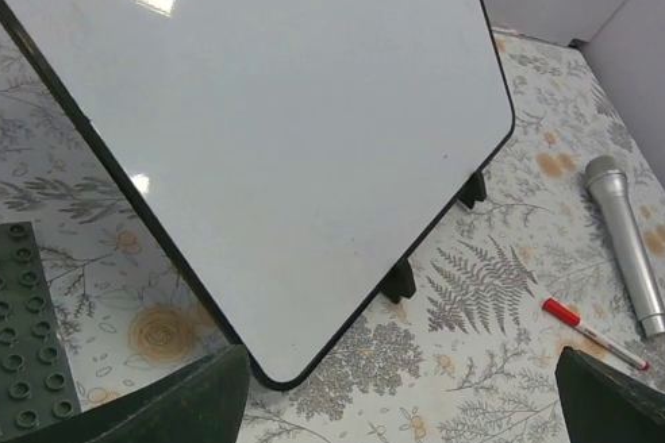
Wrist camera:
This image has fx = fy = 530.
Fingertips: closer than 0.4 m to the green studded plate at column 20, row 331? Write 1 for yes and 0 for no.
Answer: 1
